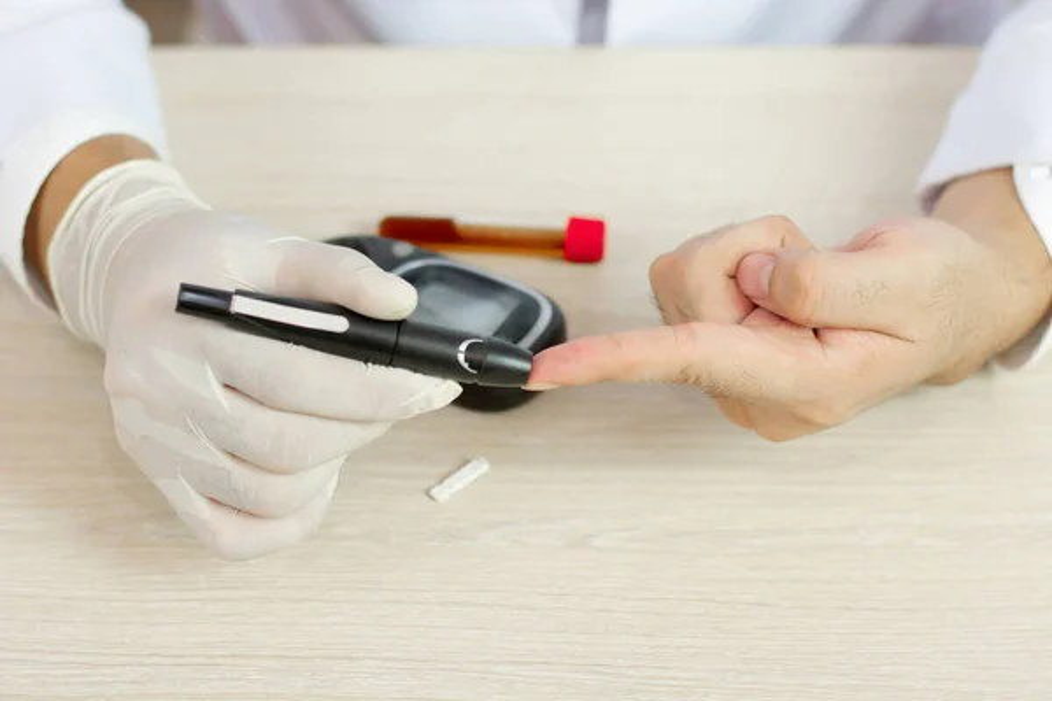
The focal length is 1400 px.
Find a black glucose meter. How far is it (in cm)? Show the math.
Pixel: (469, 307)
Edge pixels: (339, 237), (535, 353)
Apparent size = √((535 − 339)² + (353 − 237)²) = 228 px
True size ≈ 9.0 cm
Depth = focal length × true size / apparent size = 1400 × 9.0 / 228 = 55.3 cm
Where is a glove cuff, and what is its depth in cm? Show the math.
Pixel: (107, 235)
Edge pixels: (60, 316), (155, 162)
Apparent size = √((155 − 60)² + (316 − 162)²) = 181 px
True size ≈ 7.3 cm
Depth = focal length × true size / apparent size = 1400 × 7.3 / 181 = 56.5 cm
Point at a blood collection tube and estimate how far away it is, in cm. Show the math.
Pixel: (502, 237)
Edge pixels: (379, 230), (604, 244)
Apparent size = √((604 − 379)² + (244 − 230)²) = 225 px
True size ≈ 9.7 cm
Depth = focal length × true size / apparent size = 1400 × 9.7 / 225 = 60.4 cm
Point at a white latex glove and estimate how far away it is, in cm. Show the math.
Pixel: (214, 375)
Edge pixels: (88, 186), (330, 498)
Apparent size = √((330 − 88)² + (498 − 186)²) = 395 px
True size ≈ 14.3 cm
Depth = focal length × true size / apparent size = 1400 × 14.3 / 395 = 50.7 cm
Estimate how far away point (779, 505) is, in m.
0.523
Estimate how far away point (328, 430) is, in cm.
50.4
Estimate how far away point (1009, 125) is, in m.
0.581
